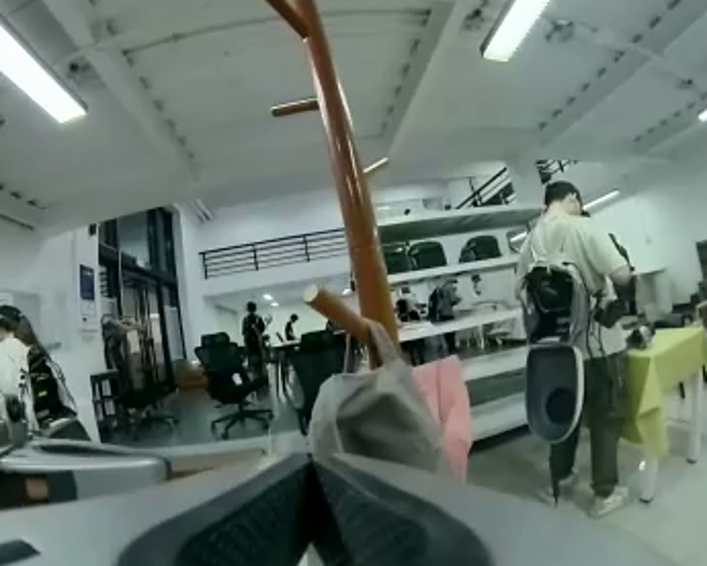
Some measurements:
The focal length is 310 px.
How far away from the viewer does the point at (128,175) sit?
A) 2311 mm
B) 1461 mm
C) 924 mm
A
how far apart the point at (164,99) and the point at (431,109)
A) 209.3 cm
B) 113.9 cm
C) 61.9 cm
A
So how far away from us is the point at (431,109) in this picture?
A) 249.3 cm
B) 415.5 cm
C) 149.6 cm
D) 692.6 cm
A
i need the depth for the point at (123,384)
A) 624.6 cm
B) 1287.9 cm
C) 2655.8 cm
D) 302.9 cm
D
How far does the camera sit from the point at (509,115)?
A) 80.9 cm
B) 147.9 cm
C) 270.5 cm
C
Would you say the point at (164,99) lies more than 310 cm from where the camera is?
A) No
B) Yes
A
